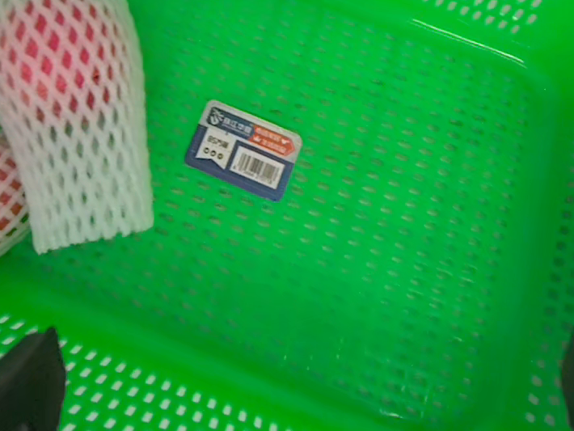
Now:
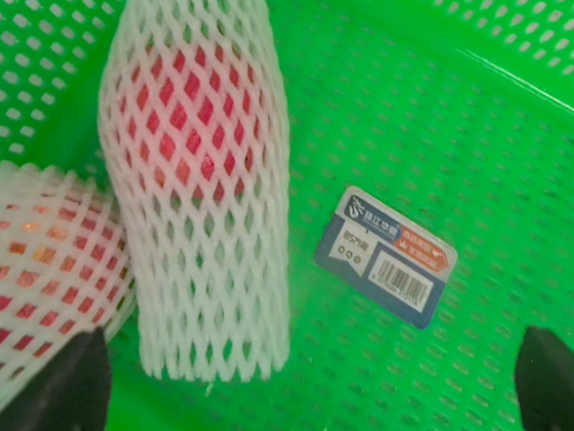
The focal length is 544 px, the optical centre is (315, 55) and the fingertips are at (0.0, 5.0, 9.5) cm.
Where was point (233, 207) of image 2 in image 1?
[86, 113]
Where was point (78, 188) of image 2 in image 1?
out of view
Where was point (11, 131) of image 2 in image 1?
out of view
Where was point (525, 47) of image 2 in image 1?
out of view
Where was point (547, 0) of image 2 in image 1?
out of view
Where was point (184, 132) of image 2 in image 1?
[38, 59]
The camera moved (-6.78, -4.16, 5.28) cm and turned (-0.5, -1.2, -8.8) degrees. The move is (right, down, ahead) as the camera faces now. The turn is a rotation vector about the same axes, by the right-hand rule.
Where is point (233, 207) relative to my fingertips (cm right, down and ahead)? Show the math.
Match in image 1: (86, 113)
Lens distortion: small
Corrected for the turn = (86, 113) rotated by (0.5, 1.2, 8.8) degrees = (94, 73)
Parallax in x = 94 - 233 = -139 px
Pixels from centre = 94 - 315 = -221 px
Depth = (focal length * move right - pixels from centre * move ahead) / parallax = (544 * (-6.78) - (-221) * 5.28) / (-139) = (-3688.32 - (-1166.88)) / (-139) = -2521.44 / (-139) = 18.1 cm
Right of the camera ≈ -2.7 cm
Down from the camera ≈ 4.7 cm
From the fingertips = (right, down, depth) - fingertips = (-2.7, 4.7, 18.1) - (0.0, 5.0, 9.5) = (-2.7, -0.3, 8.6) cm
Is that point where the fingertips would close? no
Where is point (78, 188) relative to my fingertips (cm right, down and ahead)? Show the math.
Match in image 1: out of view, so can't triangulate
Depth by eye ≈ 19.5 cm
Right of the camera ≈ -8.5 cm
Down from the camera ≈ 4.5 cm
From the fingertips = (right, down, depth) - fingertips = (-8.5, 4.5, 19.5) - (0.0, 5.0, 9.5) = (-8.5, -0.5, 10.0) cm
Is that point where the fingertips would close? no
